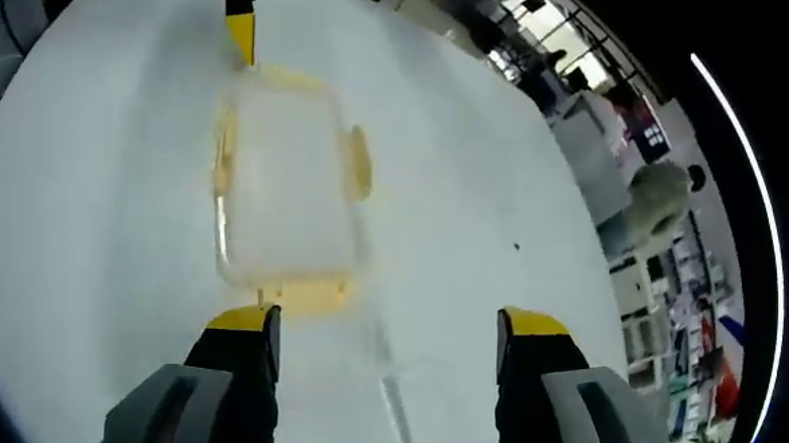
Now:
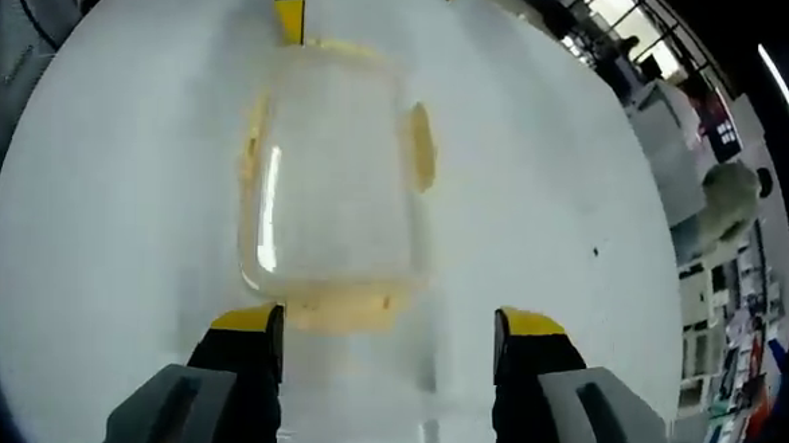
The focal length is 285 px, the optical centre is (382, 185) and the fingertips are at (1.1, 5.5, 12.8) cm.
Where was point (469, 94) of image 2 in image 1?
[399, 115]
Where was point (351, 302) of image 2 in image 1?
[311, 288]
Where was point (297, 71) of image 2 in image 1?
[250, 93]
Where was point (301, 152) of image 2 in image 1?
[261, 166]
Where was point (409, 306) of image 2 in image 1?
[358, 292]
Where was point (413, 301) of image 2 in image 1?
[360, 289]
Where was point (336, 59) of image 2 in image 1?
[284, 82]
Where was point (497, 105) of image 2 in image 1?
[424, 124]
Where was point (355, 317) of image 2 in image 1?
[314, 301]
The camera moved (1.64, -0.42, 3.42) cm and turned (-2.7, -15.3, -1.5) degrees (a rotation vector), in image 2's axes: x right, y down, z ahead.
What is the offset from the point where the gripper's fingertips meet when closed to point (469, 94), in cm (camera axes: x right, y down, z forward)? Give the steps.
Same point in image 1: (399, 115)
Lens distortion: too large to triangulate
Depth by eye ≈ 26.7 cm
Right of the camera ≈ 8.8 cm
Down from the camera ≈ -9.2 cm
From the fingertips = (right, down, depth) - fingertips = (8.8, -9.2, 26.7) - (1.1, 5.5, 12.8) = (7.7, -14.7, 13.9) cm
Would closing now pinch that exact spot? no
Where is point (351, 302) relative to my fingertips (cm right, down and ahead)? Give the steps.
Same point in image 1: (311, 288)
Lens distortion: too large to triangulate
Depth by eye ≈ 14.5 cm
Right of the camera ≈ -1.7 cm
Down from the camera ≈ 6.4 cm
From the fingertips = (right, down, depth) - fingertips = (-1.7, 6.4, 14.5) - (1.1, 5.5, 12.8) = (-2.8, 0.9, 1.7) cm
Would closing now pinch that exact spot? no
